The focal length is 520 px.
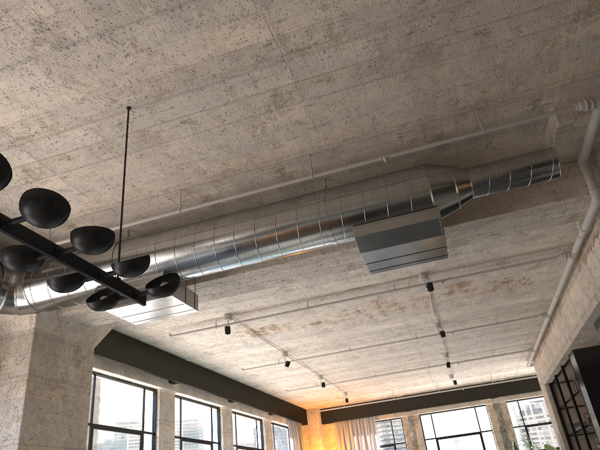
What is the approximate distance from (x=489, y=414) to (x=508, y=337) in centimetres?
498

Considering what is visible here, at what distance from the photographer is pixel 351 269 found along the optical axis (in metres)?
5.05

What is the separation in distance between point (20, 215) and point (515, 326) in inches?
306

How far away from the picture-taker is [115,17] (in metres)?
2.81

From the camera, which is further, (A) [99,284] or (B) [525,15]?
(A) [99,284]

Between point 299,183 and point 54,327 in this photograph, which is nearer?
point 299,183

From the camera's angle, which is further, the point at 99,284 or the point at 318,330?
the point at 318,330

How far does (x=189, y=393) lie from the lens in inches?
343

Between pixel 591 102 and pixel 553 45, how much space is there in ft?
1.73

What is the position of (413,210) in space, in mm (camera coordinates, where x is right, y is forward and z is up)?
(856, 3922, 108)

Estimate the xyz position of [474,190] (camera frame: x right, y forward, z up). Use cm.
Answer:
(132, 392, 26)

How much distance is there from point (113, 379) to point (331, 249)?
4128mm

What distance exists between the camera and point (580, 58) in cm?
348

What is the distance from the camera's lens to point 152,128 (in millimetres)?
3644

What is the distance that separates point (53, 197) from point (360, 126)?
2377 millimetres

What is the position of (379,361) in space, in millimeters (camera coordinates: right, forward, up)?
(1572, 10215, -2690)

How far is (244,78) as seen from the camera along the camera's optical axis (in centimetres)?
332

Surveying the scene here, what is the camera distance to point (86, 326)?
18.6 feet

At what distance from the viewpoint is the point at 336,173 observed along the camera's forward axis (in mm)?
4398

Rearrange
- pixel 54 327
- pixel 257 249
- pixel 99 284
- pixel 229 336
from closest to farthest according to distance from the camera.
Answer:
pixel 257 249
pixel 99 284
pixel 54 327
pixel 229 336

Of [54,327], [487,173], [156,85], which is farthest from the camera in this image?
[54,327]

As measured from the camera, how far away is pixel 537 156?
384 centimetres

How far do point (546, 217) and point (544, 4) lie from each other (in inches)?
79.1
